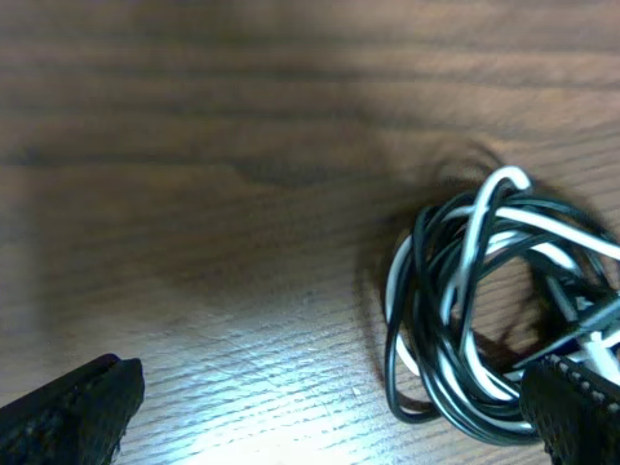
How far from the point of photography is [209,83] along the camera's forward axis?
133 mm

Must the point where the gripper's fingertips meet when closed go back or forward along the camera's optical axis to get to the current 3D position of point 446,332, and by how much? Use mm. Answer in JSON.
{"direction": "forward", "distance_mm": 27}

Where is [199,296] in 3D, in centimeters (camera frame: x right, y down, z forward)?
(-3.4, 2.0, 13.3)

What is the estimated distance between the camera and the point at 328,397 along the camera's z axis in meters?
0.142

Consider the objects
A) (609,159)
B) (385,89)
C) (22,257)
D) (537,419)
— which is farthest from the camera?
(609,159)

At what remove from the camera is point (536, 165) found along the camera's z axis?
159mm

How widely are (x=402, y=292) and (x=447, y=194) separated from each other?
0.042 meters

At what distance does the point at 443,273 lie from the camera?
0.423ft

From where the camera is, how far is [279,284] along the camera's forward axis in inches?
5.44

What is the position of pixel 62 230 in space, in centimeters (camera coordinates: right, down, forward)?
(-7.1, -0.1, 12.5)

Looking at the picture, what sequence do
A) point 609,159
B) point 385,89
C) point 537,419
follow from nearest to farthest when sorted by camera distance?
point 537,419 → point 385,89 → point 609,159

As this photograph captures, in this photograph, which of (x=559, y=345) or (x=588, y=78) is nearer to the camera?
(x=559, y=345)

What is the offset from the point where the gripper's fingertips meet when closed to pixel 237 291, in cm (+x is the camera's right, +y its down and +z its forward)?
(-2.8, -1.5, 4.0)

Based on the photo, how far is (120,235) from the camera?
12.8 centimetres

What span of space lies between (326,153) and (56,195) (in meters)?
0.082

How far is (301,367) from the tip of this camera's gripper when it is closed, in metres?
0.047

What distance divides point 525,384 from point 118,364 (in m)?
0.093

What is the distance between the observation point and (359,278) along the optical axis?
0.472 ft

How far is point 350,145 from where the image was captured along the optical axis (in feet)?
0.468

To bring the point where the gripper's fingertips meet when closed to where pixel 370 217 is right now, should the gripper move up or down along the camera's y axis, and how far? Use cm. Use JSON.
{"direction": "up", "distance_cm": 3.9}

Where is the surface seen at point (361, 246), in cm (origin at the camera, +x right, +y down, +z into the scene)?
(1.8, 0.5, 14.4)

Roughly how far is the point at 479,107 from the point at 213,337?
0.125 metres

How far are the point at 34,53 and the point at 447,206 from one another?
5.25 inches

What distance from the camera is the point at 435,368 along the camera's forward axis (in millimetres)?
124

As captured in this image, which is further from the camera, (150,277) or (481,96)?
(481,96)

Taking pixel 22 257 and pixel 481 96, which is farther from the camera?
pixel 481 96

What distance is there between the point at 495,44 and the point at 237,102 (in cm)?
10.0
